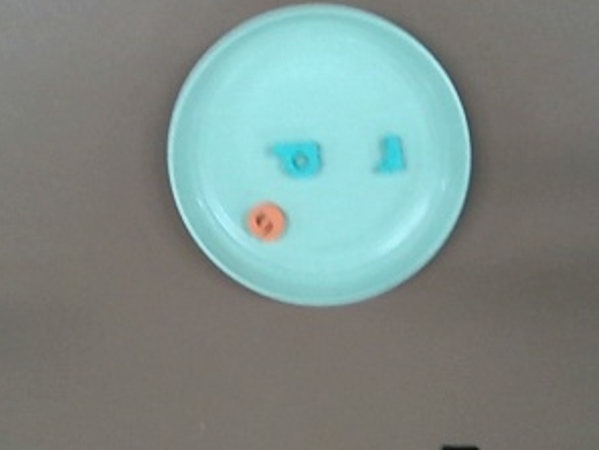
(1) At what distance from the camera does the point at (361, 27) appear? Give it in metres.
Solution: 0.503 metres
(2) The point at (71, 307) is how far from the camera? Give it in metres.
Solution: 0.578 metres
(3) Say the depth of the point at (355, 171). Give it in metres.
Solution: 0.537 metres
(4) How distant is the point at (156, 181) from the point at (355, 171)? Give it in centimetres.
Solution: 13.9 centimetres
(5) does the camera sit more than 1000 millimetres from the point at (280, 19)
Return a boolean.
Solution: false
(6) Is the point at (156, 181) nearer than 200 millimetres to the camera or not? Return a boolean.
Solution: false
